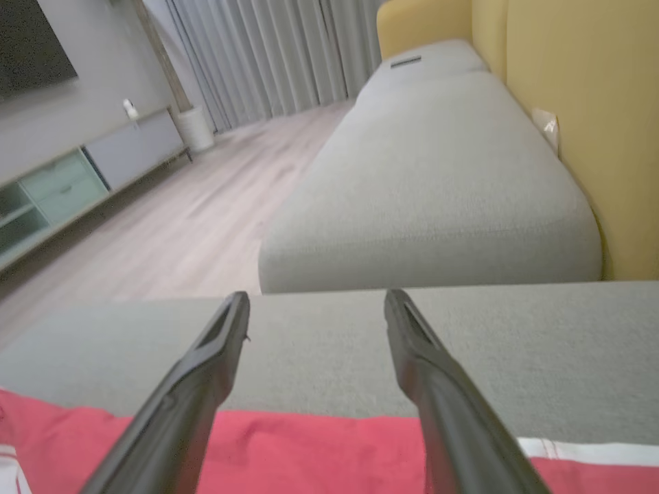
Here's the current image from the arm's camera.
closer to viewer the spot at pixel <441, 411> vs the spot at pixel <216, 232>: spot at pixel <441, 411>
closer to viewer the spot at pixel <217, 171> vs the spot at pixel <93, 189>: spot at pixel <93, 189>
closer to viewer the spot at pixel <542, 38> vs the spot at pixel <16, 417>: spot at pixel <16, 417>
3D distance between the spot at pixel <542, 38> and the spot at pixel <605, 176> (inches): 18.9
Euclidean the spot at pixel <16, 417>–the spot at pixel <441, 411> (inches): 15.9
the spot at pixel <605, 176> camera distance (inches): 19.6
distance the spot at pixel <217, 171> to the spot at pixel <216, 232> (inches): 44.5
